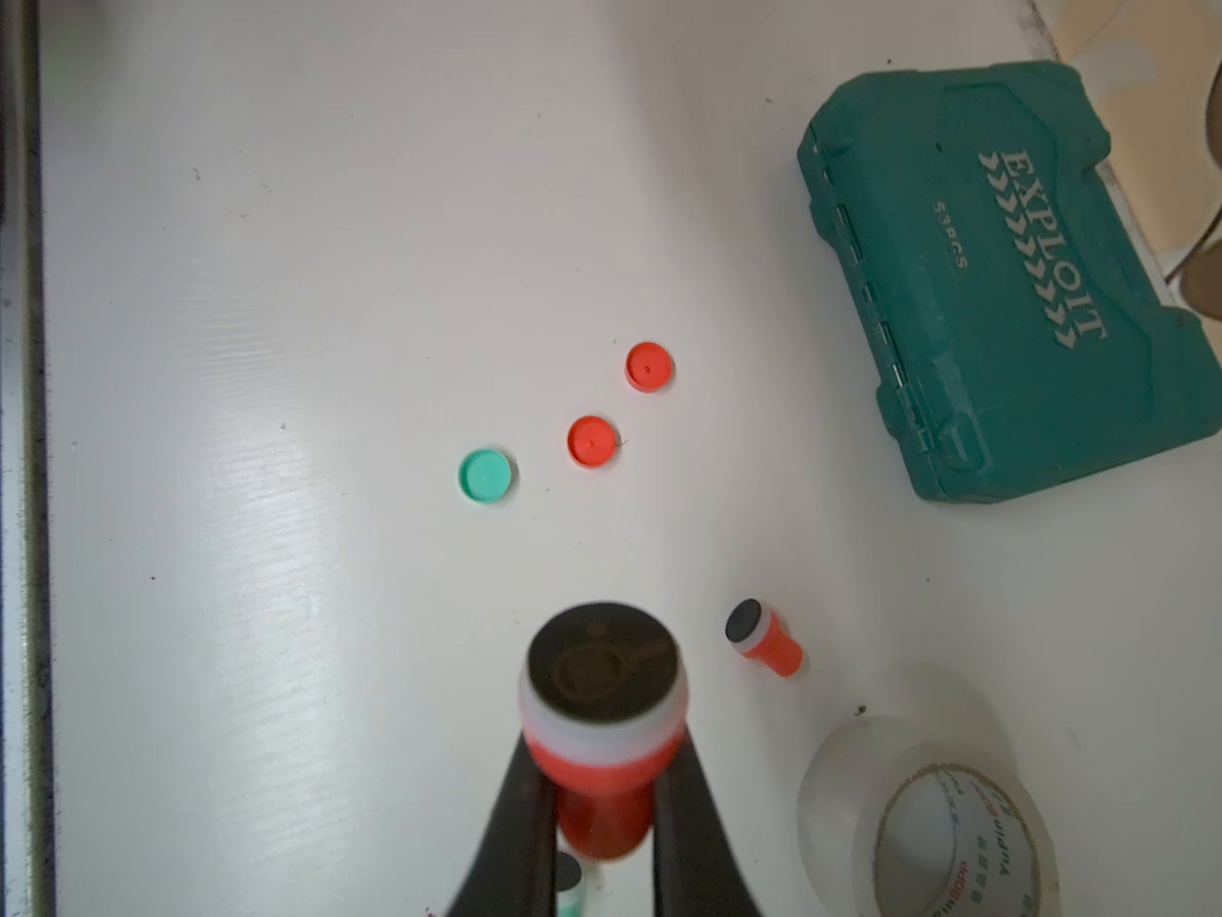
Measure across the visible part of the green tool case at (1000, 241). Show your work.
Actual size ~ 24.2 cm
Edge pixels: (941, 72), (1083, 475)
Size in pixels = sqrt((1083 - 941)**2 + (475 - 72)**2) = 427 px
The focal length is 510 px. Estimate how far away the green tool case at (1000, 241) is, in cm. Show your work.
Depth = focal length * actual size / size in pixels = 510 * 24.2 / 427 = 28.9 cm
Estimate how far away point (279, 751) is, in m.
0.228
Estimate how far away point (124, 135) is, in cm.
27.7
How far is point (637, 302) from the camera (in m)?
0.304
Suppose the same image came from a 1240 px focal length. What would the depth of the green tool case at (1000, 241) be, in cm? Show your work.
Depth = focal length * actual size / size in pixels = 1240 * 24.2 / 427 = 70.3 cm
